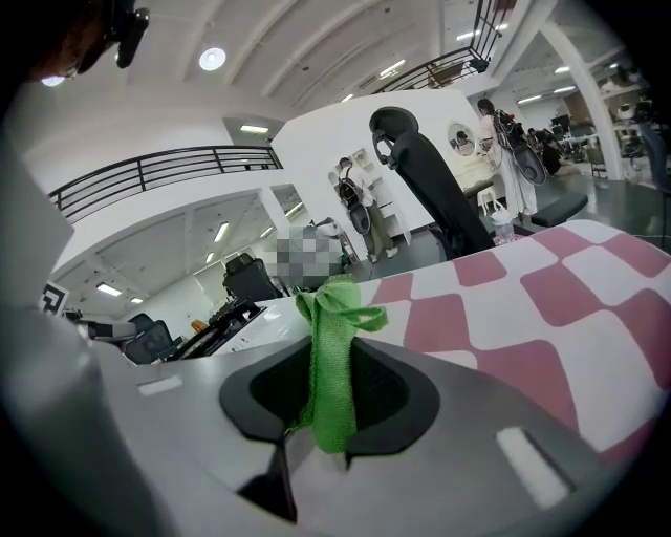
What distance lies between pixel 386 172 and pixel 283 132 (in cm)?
267.5

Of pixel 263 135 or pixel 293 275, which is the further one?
pixel 263 135

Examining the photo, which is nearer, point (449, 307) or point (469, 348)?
point (469, 348)

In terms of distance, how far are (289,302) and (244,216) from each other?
4.997 meters

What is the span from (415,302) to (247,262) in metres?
1.930

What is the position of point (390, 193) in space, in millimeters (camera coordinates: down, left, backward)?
(-1214, -973, -2544)

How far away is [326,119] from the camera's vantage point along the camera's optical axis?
246.7cm

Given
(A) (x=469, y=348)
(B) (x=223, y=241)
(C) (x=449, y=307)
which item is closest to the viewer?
(A) (x=469, y=348)

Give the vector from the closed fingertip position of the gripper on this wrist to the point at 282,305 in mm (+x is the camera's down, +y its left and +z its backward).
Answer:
(-2, 55, -72)

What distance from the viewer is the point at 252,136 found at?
3.521m

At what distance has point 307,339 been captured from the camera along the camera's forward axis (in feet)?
0.312

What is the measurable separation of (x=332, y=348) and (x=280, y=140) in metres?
4.516

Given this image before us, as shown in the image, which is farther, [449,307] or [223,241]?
[223,241]

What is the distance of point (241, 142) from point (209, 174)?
179.5 centimetres

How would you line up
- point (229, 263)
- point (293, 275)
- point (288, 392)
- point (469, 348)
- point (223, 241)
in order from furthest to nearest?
point (223, 241), point (293, 275), point (229, 263), point (469, 348), point (288, 392)

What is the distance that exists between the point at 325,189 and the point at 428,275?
10.891ft

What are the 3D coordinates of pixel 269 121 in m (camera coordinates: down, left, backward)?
(-4.364, 1.994, -3.668)

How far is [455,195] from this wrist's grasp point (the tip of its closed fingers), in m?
0.446

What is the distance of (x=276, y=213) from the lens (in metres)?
3.140

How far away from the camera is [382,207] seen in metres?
2.686

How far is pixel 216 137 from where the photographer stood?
2.513m

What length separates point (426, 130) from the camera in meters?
1.864

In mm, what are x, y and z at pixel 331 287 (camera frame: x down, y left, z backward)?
(17, 2, -107)

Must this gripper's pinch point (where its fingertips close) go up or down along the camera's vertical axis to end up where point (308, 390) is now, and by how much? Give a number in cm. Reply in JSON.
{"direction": "down", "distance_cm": 3.2}

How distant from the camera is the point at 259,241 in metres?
4.843

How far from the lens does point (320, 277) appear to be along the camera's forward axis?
8.285ft

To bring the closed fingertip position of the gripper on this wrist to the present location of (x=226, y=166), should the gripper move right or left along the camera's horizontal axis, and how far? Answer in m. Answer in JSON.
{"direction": "left", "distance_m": 2.210}
